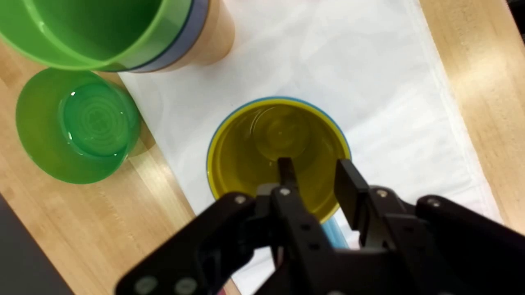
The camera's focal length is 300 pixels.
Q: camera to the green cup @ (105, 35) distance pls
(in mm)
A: 186
